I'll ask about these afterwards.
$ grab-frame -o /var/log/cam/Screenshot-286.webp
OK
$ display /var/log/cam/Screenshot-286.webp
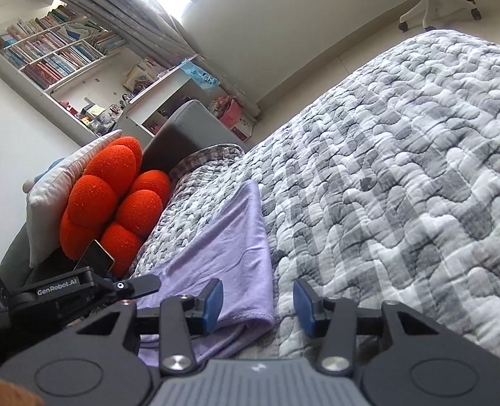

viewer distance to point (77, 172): 61.3 centimeters
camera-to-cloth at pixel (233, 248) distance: 23.4 centimeters
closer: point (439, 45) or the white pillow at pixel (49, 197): point (439, 45)
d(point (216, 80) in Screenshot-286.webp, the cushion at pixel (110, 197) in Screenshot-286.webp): 140.6 centimeters
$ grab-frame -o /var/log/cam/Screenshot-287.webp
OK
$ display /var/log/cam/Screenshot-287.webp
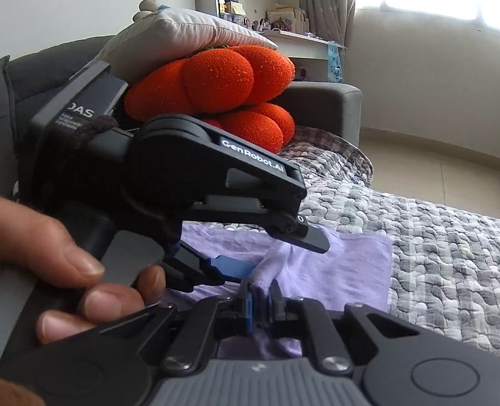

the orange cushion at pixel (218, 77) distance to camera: 40.3 centimeters
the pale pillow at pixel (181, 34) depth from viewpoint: 39.2 centimeters
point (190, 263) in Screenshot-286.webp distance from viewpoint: 28.5 centimeters
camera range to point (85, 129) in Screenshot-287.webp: 9.5 centimeters
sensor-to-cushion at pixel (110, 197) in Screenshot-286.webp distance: 57.7 centimeters
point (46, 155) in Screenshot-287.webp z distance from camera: 8.8 centimeters
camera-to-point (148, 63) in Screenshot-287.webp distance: 44.9 centimeters
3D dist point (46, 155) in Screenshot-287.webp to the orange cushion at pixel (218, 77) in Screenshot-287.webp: 36.5 centimeters
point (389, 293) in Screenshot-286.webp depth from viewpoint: 11.4 centimeters
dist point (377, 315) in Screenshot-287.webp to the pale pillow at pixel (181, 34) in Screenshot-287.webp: 48.5 centimeters
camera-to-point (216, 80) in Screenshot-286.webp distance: 171.0 centimeters
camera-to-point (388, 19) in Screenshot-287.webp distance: 142.7 centimeters
